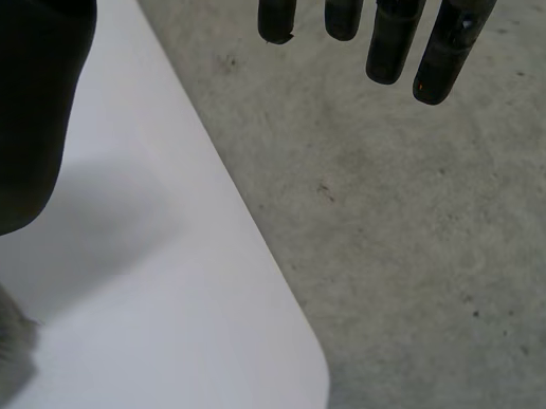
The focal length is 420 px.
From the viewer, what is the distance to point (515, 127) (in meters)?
0.48

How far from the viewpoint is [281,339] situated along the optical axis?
0.50m

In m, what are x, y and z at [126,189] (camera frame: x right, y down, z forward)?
(-0.132, -0.013, 0.372)

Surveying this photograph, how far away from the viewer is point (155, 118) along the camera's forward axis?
1.566 ft

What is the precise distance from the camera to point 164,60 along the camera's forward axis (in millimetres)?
544

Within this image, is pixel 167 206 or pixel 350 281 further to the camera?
pixel 350 281

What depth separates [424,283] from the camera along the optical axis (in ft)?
1.81

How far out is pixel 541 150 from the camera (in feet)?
1.58

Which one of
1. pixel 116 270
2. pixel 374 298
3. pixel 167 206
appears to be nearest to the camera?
pixel 116 270

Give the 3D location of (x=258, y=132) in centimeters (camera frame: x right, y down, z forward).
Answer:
(-1.9, -9.6, 55.4)

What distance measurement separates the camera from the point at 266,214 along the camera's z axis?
58.1cm

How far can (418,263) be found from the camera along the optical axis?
54.8 centimetres

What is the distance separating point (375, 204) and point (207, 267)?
0.24 meters

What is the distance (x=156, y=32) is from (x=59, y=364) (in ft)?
1.50

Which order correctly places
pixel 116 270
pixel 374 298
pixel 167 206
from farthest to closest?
pixel 374 298 → pixel 167 206 → pixel 116 270

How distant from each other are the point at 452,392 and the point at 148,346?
466 millimetres

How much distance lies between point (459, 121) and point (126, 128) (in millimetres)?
379

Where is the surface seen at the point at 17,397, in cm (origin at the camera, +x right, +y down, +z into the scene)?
(-12.5, 9.5, 20.2)

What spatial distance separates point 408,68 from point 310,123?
0.440 ft

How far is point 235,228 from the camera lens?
51.6 centimetres

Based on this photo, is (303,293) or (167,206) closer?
(167,206)

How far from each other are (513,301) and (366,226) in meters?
0.20

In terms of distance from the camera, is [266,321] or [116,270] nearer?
[116,270]
